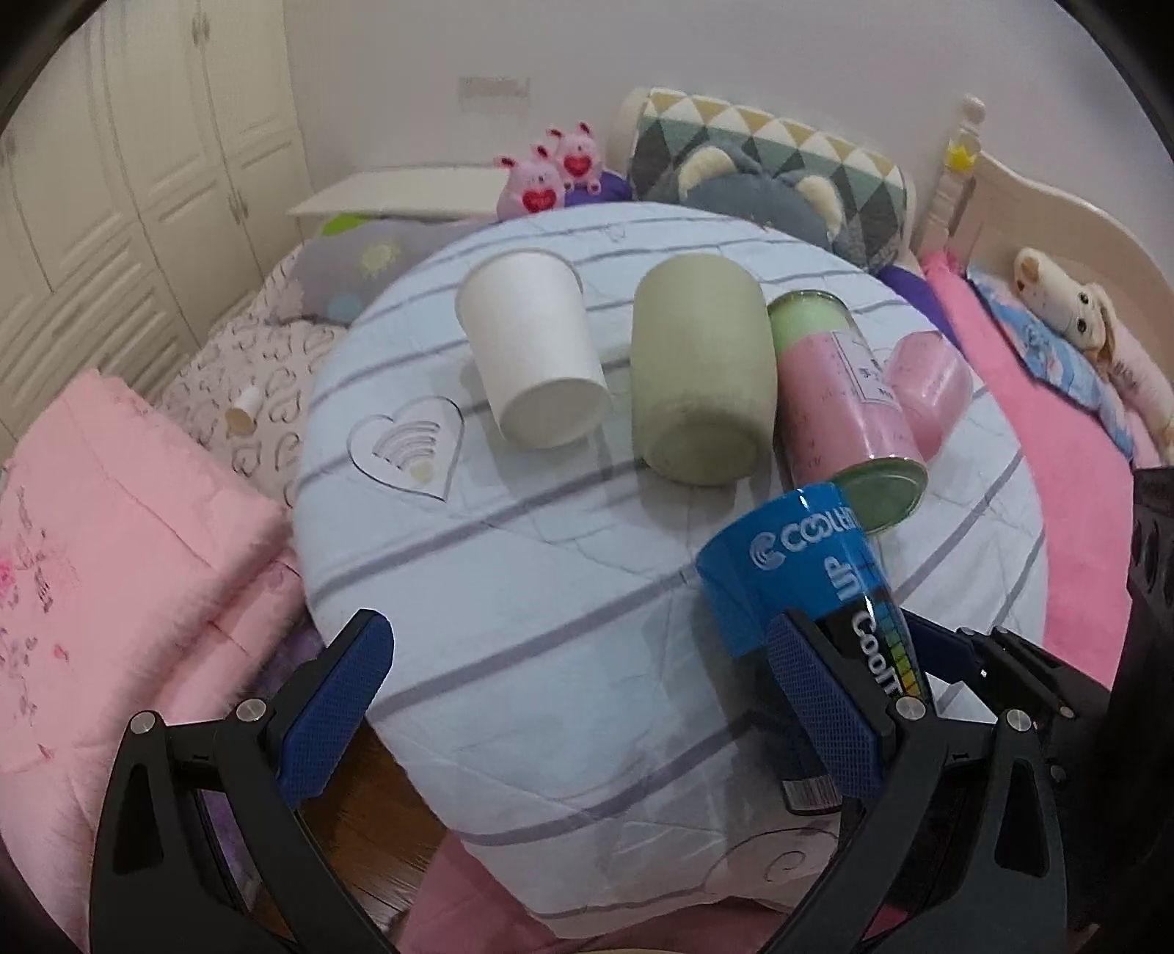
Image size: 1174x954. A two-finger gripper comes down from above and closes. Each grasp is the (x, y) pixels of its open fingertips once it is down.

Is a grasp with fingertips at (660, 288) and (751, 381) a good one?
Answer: No

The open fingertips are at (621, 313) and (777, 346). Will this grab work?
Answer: Yes

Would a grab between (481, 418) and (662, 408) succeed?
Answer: No

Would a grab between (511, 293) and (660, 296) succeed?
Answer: No

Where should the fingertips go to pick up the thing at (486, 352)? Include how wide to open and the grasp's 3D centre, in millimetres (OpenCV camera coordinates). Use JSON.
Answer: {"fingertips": [[450, 360], [610, 332]], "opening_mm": 83, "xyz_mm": [-23, -68, 218]}

